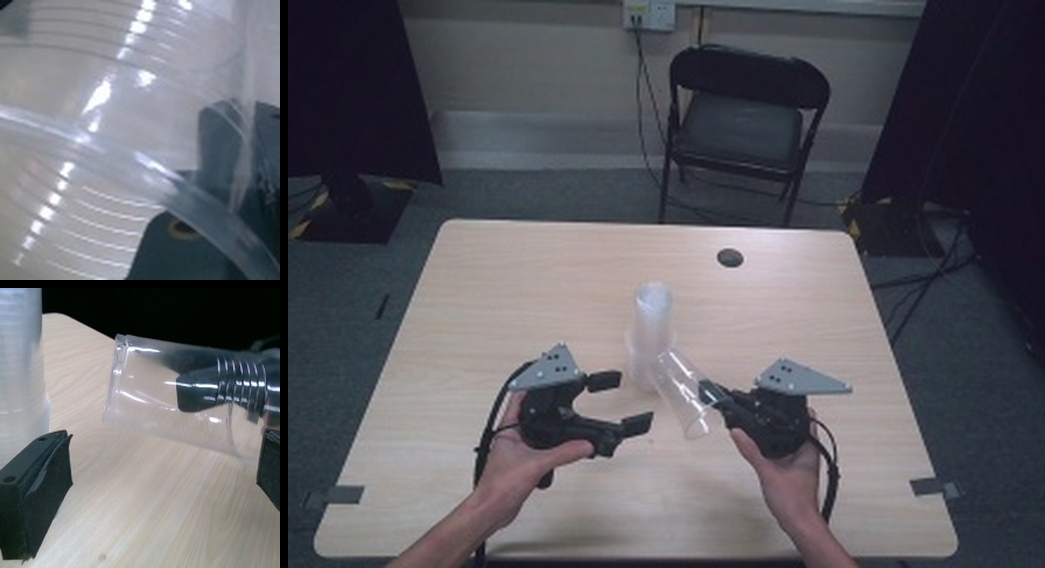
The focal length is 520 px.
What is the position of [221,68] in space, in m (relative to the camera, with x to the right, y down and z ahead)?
(0.016, -0.014, 0.099)

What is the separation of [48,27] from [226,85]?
1.30 inches

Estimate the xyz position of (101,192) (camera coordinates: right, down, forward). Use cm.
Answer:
(-1.1, 1.6, 16.1)

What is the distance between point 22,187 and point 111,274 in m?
0.034

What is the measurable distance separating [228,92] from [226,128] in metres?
0.011

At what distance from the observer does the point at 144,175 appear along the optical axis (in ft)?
0.222

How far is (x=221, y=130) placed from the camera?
0.084m

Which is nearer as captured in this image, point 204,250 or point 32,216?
point 204,250

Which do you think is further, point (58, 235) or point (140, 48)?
point (58, 235)

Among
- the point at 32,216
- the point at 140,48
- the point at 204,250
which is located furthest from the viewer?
the point at 32,216

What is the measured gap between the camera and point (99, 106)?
76 mm

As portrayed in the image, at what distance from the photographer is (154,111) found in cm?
8.0

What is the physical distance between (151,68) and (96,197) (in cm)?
8.1

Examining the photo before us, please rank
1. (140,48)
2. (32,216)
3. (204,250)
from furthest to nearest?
(32,216)
(140,48)
(204,250)

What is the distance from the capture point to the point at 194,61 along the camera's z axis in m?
0.093

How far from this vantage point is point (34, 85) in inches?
3.03

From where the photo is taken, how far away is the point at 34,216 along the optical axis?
150mm

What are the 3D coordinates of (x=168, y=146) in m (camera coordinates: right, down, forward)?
(0.004, 0.001, 0.076)

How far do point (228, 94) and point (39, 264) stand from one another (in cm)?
7.9

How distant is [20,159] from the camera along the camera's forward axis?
0.151 meters

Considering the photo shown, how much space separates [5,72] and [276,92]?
0.150 m

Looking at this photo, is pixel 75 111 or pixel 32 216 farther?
pixel 32 216

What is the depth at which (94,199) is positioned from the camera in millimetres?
159
